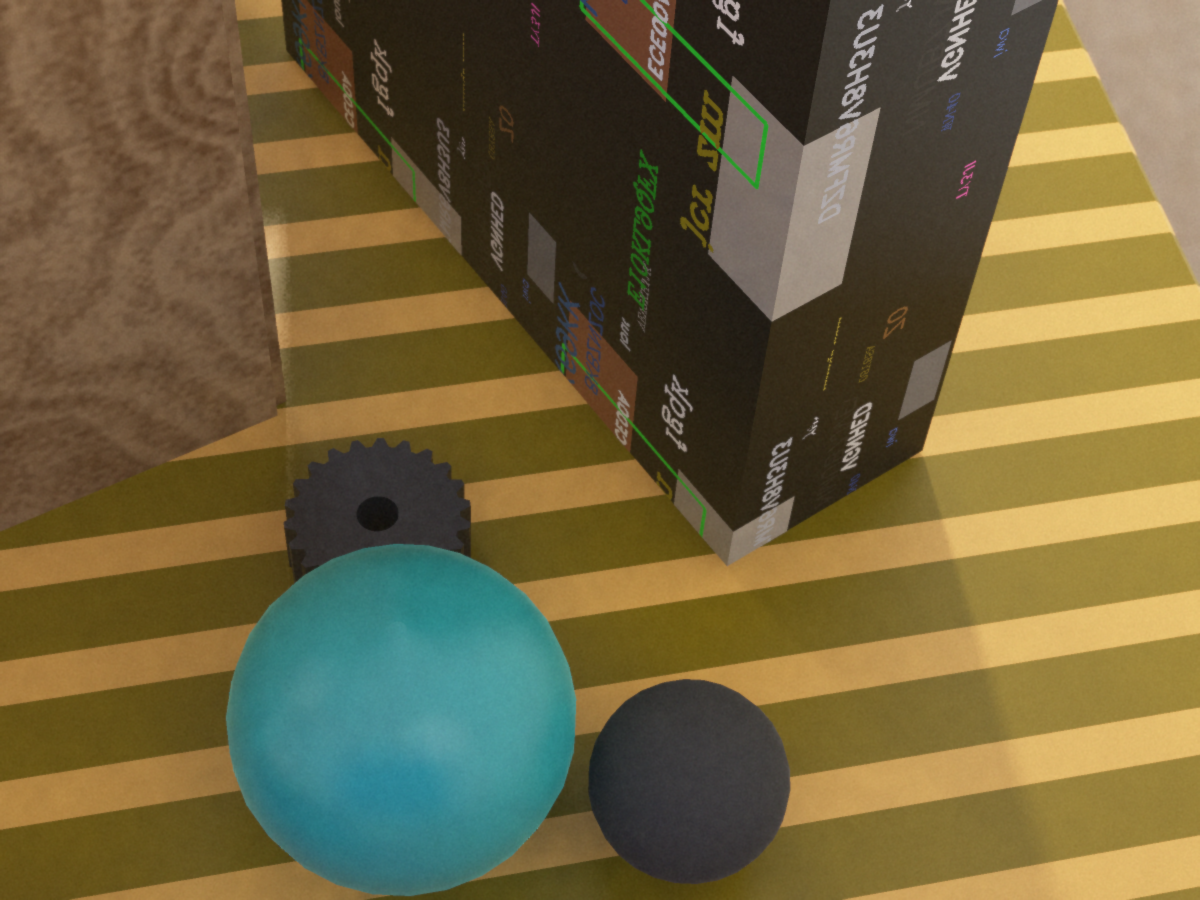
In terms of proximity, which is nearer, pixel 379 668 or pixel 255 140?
pixel 379 668

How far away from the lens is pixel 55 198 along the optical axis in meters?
0.39

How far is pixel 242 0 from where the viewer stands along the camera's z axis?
55.6 centimetres

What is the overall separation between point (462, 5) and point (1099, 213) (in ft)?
0.60

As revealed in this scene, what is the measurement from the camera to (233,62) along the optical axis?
1.281 ft

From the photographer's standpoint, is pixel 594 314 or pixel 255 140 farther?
pixel 255 140

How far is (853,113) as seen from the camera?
1.152 feet

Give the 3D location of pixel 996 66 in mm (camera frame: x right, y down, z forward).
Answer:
(71, -69, 370)

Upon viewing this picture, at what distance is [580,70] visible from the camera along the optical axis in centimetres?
40.6

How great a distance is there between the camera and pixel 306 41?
529 millimetres

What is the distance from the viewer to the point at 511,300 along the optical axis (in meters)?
0.49

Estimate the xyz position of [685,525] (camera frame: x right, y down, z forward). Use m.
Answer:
(0.019, 0.017, 0.465)

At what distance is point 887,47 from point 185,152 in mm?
139

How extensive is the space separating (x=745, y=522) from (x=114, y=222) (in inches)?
5.78

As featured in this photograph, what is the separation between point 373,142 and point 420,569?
6.87 inches

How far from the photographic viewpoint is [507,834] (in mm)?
378

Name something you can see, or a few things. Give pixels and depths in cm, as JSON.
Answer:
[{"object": "ball", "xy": [689, 781], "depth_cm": 38.6}]

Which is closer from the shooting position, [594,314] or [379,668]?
[379,668]
